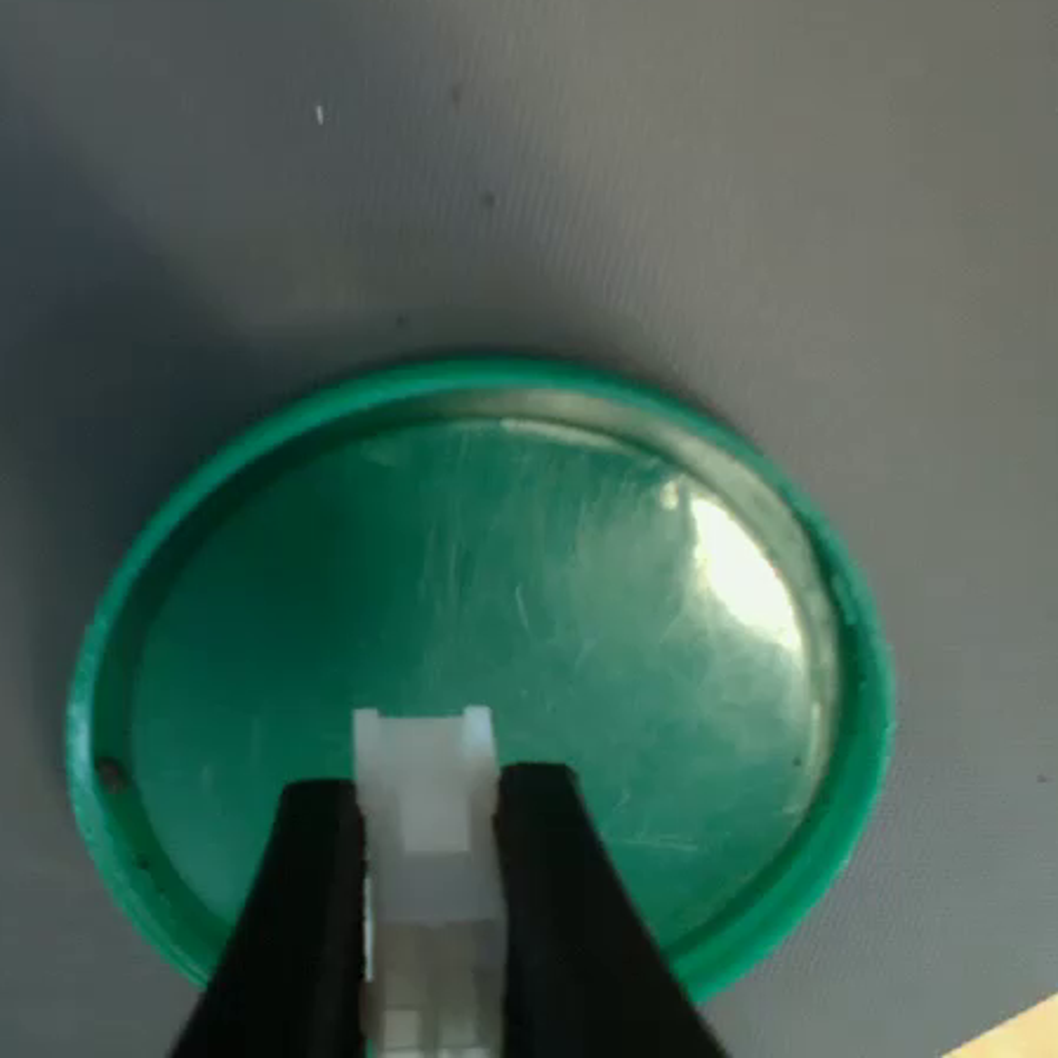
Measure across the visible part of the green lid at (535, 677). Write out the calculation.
Physical size: about 8.8 cm
Opposite edges: (75, 660), (892, 691)
Size in pixels = sqrt((892 - 75)^2 + (691 - 660)^2) = 818 px
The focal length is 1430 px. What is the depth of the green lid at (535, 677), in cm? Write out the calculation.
Distance from the camera = focal length * physical size / size in pixels = 1430 * 8.8 / 818 = 15.4 cm
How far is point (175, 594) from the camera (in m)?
0.15
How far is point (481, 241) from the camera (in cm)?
13.9
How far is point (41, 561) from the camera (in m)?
0.15
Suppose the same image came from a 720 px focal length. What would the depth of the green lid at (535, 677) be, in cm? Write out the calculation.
Distance from the camera = focal length * physical size / size in pixels = 720 * 8.8 / 818 = 7.7 cm
